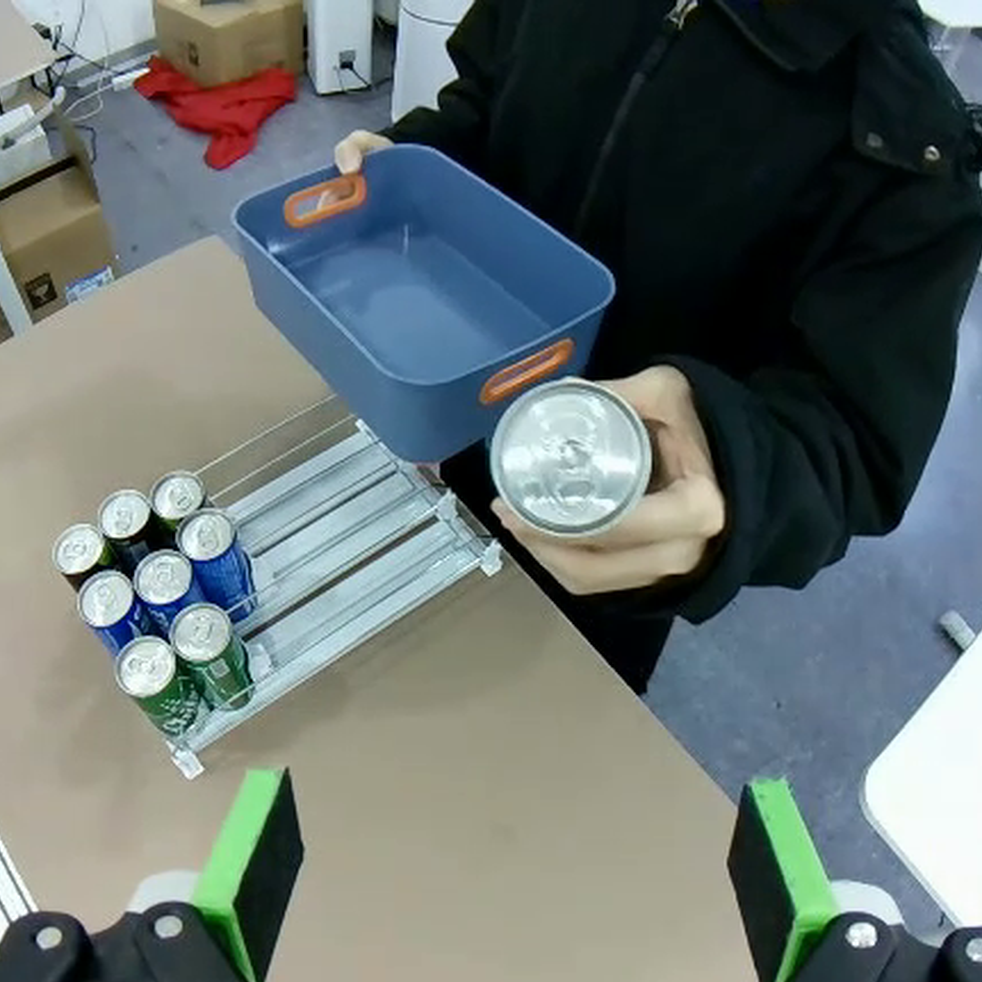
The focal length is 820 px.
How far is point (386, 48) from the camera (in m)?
2.871
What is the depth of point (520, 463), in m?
0.377
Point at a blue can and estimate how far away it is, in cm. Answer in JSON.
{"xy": [208, 534], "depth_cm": 68.0}
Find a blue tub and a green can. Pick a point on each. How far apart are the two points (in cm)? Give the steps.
Blue tub: pixel (420, 290), depth ≈ 67.7 cm
Green can: pixel (208, 648), depth ≈ 63.1 cm
Offset across the image ≈ 34.7 cm
Depth offset = 67.7 - 63.1 = 4.6 cm
Straight-line distance = sqrt(offset across the image^2 + depth offset^2) = sqrt(34.7^2 + 4.6^2) = 35.0 cm
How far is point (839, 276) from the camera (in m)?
0.562
